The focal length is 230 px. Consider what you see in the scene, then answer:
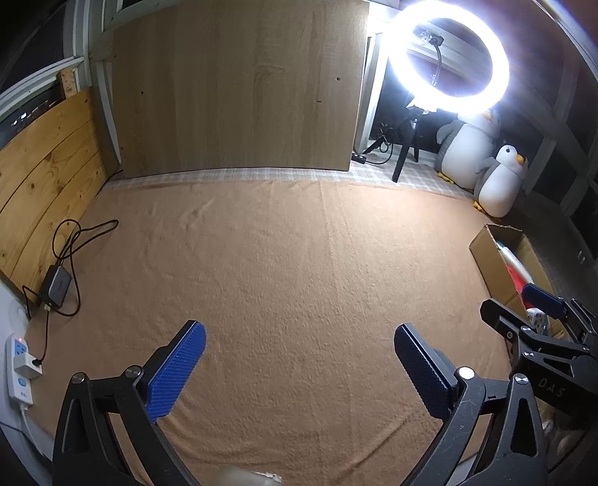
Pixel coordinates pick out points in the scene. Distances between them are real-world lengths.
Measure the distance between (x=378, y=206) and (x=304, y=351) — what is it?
1.010 feet

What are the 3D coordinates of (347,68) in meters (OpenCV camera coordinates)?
(0.095, -0.373, 0.340)

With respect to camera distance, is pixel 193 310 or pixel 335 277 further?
pixel 335 277

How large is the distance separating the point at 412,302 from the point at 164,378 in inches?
12.37

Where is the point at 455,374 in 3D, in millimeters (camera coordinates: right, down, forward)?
(56, 44, 61)

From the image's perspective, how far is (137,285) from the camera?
0.899 feet

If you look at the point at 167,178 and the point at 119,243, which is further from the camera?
the point at 167,178

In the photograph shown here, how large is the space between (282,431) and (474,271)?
1.340 ft

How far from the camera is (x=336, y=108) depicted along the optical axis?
0.400m

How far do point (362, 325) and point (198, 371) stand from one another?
8.10 inches

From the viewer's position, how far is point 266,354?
9.51 inches

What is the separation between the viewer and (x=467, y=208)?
18.58 inches

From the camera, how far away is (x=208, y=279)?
0.295m

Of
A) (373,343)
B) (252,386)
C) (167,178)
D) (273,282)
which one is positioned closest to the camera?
(252,386)

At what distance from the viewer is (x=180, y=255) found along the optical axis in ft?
1.032

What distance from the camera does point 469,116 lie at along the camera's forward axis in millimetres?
405

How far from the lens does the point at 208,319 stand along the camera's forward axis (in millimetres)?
259
